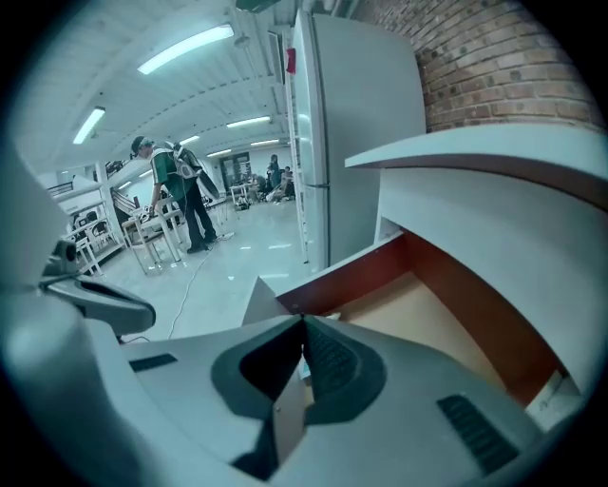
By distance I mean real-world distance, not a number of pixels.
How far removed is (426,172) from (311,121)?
0.45 meters

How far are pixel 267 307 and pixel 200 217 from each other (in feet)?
6.65

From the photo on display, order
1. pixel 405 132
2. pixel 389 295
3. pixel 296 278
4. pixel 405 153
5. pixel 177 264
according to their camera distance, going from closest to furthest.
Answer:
pixel 405 153
pixel 389 295
pixel 405 132
pixel 296 278
pixel 177 264

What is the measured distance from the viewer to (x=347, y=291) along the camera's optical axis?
0.27 m

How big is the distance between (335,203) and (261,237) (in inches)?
63.22

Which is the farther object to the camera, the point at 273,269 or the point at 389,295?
the point at 273,269

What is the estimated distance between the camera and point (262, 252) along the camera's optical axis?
1570mm

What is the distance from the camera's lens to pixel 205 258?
1.53 meters

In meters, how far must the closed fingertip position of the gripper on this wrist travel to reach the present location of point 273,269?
1.20

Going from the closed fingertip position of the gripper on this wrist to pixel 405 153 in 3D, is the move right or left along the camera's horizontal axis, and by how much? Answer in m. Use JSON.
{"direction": "right", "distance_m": 0.076}

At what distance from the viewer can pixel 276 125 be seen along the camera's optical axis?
3.16 m

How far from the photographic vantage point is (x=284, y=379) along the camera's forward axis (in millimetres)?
76

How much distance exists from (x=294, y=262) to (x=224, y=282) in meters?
0.64

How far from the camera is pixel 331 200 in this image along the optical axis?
1.740 feet

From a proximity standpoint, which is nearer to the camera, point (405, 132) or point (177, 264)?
point (405, 132)

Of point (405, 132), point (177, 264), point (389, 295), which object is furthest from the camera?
point (177, 264)

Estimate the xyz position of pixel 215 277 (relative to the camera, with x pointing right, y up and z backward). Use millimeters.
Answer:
(-848, -285, -1197)

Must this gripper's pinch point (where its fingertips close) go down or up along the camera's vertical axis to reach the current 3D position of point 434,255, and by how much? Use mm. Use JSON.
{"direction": "up", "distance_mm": 40}

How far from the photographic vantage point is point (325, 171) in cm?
47.9

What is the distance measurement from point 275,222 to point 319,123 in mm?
2239

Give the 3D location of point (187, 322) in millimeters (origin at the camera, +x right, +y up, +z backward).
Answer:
(-806, -519, -745)

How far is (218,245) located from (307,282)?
2002mm

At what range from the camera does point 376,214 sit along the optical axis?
0.58 metres

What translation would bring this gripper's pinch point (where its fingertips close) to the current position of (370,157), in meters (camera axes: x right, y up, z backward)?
(0.074, 0.146, -0.022)

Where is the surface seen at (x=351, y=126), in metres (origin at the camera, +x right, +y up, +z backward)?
(0.165, 0.430, -0.415)

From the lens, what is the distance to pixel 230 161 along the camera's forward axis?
11.046 ft

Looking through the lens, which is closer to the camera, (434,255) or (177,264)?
(434,255)
